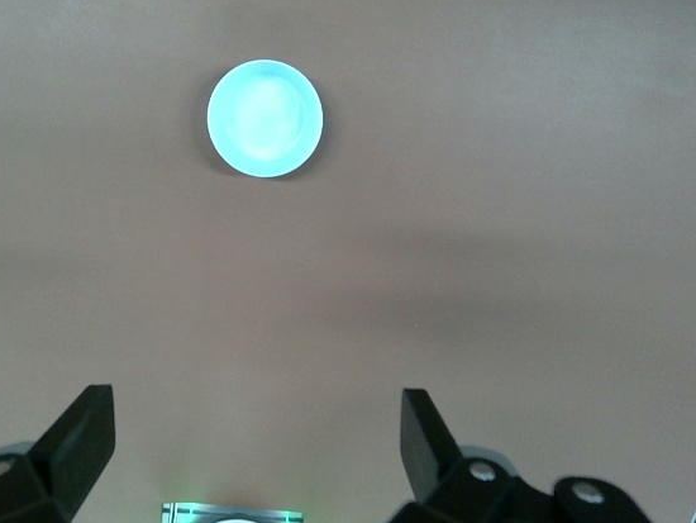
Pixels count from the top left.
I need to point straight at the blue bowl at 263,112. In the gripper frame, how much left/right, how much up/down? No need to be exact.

0.02 metres left and 0.14 metres up

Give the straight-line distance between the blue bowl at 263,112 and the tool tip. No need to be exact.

0.42 metres

